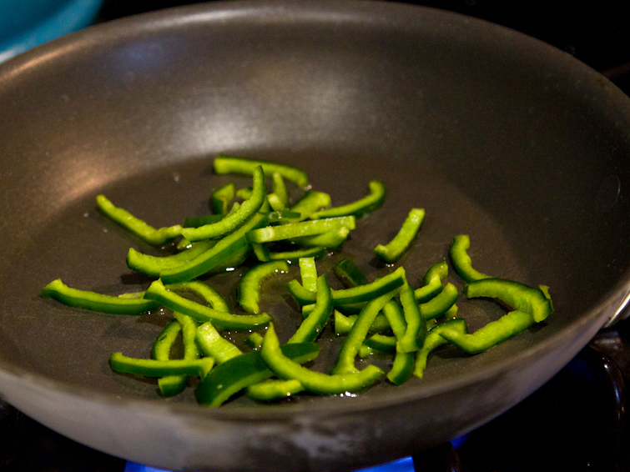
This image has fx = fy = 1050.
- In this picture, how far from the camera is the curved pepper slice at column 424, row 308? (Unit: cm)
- 40 centimetres
